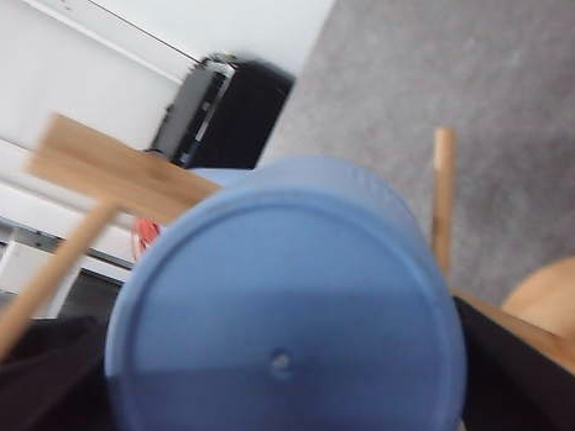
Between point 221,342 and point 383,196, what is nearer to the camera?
point 221,342

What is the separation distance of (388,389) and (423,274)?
19 millimetres

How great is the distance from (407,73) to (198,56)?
1499 mm

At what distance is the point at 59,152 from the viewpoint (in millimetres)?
210

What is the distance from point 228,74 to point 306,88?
2.830ft

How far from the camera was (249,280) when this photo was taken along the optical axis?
0.09m

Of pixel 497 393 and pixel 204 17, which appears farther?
pixel 204 17

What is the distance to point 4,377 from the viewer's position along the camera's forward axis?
0.42 meters

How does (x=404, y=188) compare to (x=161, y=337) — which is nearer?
(x=161, y=337)

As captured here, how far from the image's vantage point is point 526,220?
1.439ft

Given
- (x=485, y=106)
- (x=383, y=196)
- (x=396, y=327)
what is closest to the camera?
(x=396, y=327)

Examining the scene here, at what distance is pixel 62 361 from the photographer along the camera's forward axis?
0.10 metres

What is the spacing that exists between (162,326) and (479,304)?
246 mm

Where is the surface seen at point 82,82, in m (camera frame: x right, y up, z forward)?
(-0.827, 0.539, 2.248)

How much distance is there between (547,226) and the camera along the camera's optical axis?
1.379 ft

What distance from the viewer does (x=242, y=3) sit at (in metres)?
1.40

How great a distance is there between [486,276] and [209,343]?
400 mm

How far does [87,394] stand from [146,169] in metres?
0.14

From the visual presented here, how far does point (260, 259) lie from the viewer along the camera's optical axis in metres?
0.09

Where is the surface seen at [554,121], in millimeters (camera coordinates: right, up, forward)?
(217, 77, 451)

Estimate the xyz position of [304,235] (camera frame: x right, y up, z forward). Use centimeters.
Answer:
(0.3, -0.3, 8.7)

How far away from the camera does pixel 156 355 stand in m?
0.09

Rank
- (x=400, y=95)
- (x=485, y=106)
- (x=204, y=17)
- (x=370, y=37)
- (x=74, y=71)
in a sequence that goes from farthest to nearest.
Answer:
(x=74, y=71) → (x=204, y=17) → (x=370, y=37) → (x=400, y=95) → (x=485, y=106)
